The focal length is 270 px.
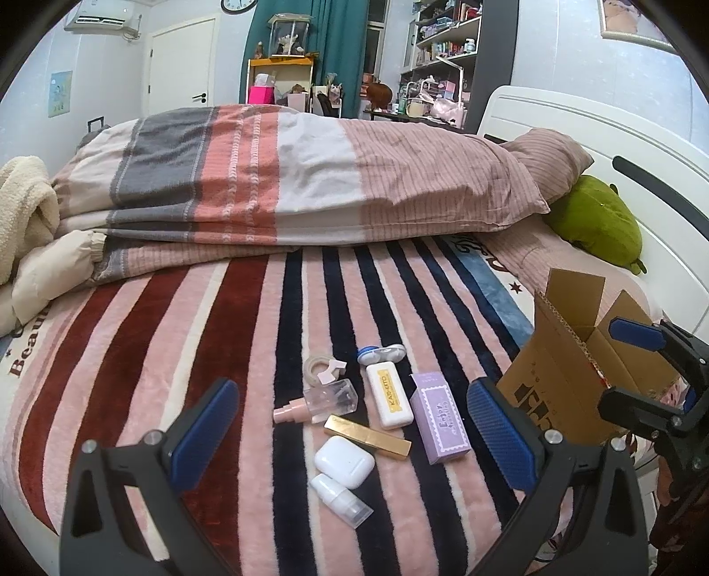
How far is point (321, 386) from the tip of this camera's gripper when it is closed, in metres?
0.16

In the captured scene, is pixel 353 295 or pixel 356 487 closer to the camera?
pixel 356 487

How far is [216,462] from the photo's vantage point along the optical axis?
20.6 centimetres

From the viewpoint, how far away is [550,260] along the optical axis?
0.49 m

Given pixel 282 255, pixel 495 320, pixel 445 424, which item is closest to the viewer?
pixel 445 424

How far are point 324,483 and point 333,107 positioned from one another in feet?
8.95

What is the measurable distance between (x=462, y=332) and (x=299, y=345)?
24.5cm

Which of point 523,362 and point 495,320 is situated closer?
point 523,362

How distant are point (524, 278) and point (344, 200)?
1.378 feet

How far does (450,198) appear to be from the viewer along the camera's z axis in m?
0.51

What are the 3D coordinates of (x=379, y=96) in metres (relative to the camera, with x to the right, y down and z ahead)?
(0.223, -1.715, 1.828)

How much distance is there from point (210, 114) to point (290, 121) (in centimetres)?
19.4

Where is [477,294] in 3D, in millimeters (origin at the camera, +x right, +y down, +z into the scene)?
(235, -10, 482)

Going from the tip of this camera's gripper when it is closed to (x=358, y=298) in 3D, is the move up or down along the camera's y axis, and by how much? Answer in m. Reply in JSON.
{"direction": "up", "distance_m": 0.036}

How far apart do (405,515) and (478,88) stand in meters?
1.75

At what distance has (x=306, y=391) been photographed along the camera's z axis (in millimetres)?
271

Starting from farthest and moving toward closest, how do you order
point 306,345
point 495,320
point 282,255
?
1. point 282,255
2. point 495,320
3. point 306,345

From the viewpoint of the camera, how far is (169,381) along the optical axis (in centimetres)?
26.2

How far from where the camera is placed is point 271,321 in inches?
14.61

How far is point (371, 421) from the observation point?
0.28 m

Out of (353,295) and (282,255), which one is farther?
(282,255)

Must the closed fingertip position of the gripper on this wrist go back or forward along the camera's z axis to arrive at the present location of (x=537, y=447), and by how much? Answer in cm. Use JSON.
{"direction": "back", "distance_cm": 7.0}

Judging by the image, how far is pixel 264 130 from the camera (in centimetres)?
50.2

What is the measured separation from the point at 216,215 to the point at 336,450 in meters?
0.42

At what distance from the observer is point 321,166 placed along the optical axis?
47.6cm

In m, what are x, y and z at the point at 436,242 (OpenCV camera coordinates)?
(0.202, -0.139, 0.631)

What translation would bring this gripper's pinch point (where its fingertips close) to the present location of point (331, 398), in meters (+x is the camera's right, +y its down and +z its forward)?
(-0.023, 0.069, 0.141)
